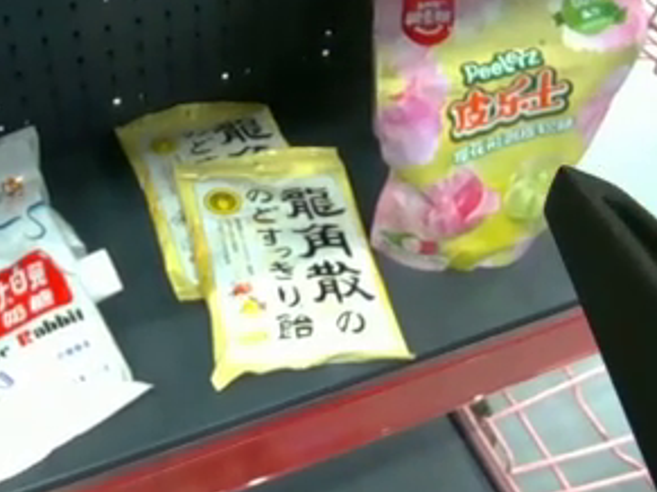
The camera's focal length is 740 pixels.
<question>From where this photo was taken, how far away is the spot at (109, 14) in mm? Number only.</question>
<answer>536</answer>
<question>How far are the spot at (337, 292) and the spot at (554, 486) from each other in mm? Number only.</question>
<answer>630</answer>
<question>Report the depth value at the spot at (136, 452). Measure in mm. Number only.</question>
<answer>443</answer>
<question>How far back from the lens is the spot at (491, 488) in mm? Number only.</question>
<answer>898</answer>
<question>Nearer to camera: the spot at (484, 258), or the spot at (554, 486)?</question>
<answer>spot at (484, 258)</answer>
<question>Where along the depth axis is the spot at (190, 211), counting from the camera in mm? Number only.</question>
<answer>535</answer>
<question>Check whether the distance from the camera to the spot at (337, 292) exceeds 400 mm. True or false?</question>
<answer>True</answer>
